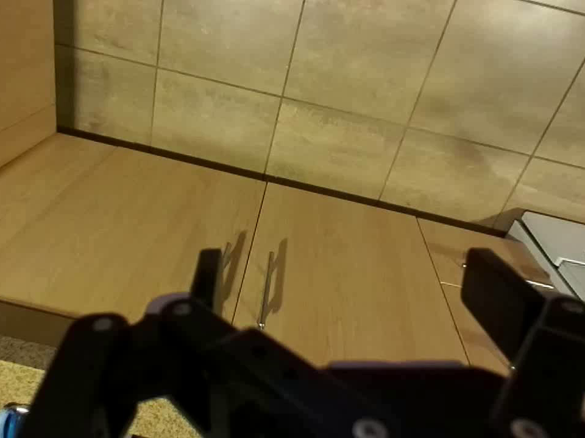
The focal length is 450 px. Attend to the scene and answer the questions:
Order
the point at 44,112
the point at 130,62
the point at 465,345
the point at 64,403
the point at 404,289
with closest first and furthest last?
the point at 64,403
the point at 465,345
the point at 404,289
the point at 44,112
the point at 130,62

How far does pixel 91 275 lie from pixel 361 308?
19.16 inches

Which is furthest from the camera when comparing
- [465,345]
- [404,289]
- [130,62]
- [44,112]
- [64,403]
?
[130,62]

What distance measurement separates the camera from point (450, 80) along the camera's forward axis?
45.58 inches

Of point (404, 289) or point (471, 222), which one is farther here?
point (471, 222)

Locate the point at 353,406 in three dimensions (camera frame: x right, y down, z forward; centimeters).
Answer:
(1.0, 3.1, 7.5)

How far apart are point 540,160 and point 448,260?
42.7 cm

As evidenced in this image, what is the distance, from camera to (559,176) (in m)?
1.268

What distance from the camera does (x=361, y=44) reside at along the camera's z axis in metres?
1.125

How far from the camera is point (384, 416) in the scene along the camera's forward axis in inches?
2.88

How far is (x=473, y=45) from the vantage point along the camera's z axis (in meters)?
1.116

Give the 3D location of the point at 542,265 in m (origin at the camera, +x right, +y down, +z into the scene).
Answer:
(0.616, 0.116, 1.151)

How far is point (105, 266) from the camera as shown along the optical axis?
76.8cm

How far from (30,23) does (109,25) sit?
0.715 feet

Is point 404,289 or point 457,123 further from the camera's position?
point 457,123

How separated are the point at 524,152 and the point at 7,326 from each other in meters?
1.248

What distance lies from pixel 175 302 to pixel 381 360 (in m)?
0.682

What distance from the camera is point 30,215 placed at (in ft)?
2.753

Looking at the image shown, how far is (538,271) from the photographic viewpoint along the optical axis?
1.148m

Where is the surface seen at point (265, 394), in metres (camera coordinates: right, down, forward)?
(-0.005, 0.032, 0.081)

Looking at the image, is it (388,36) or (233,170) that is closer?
(388,36)

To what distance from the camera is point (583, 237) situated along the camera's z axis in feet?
4.092

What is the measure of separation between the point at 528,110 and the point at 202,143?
0.866 m
